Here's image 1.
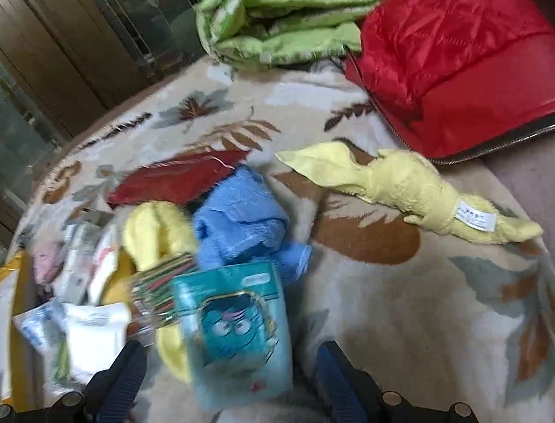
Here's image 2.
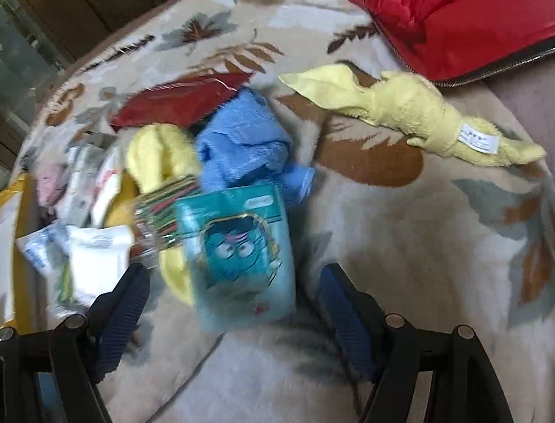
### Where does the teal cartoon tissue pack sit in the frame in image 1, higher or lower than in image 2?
lower

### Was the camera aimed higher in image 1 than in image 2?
yes

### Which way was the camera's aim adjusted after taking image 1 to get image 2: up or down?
down

